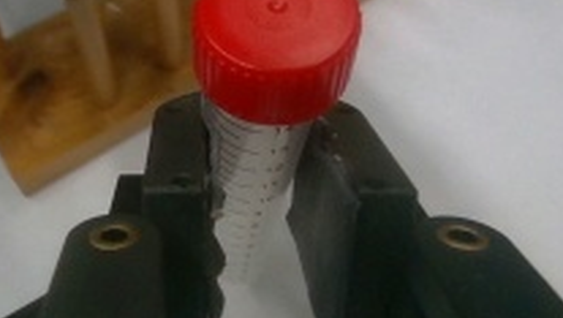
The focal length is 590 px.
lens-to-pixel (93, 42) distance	18.8 cm
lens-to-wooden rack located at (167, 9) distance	20.0 cm
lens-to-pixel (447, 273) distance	6.8 cm
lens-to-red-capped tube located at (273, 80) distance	6.4 cm
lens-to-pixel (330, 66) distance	6.6 cm
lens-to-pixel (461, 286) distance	6.6 cm
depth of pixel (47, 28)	23.9 cm
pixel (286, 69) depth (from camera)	6.3 cm
